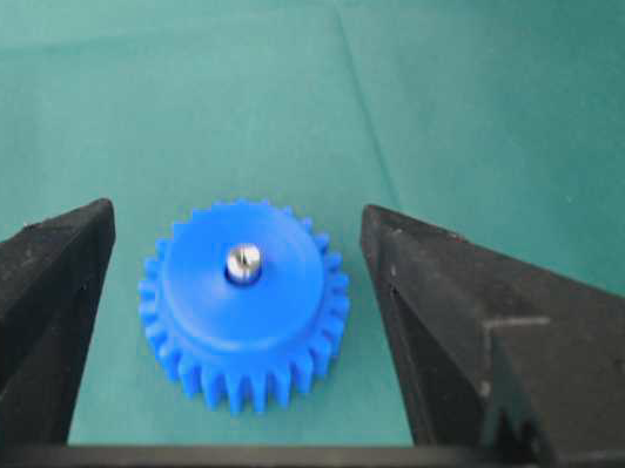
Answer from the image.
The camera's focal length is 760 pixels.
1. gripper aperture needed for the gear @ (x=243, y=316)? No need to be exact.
78 millimeters.
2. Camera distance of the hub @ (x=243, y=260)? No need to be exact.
269 millimeters.
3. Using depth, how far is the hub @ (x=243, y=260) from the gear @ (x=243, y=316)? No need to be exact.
19 millimeters.
